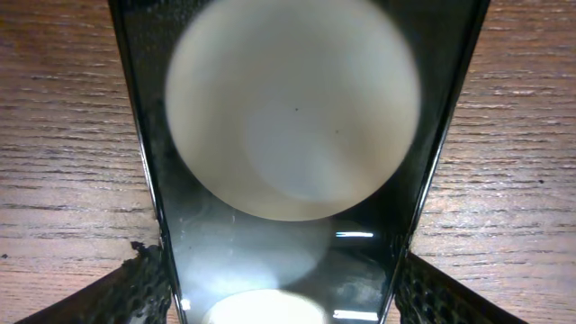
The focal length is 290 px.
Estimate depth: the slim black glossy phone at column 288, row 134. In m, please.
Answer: 0.074 m.
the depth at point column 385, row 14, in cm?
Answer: 6.2 cm.
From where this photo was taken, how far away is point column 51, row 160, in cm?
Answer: 8.1 cm.
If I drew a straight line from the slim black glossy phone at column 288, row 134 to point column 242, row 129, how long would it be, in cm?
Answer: 1.2 cm.
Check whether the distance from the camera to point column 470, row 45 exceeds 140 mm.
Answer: Nope.
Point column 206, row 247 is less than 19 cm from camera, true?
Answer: Yep.
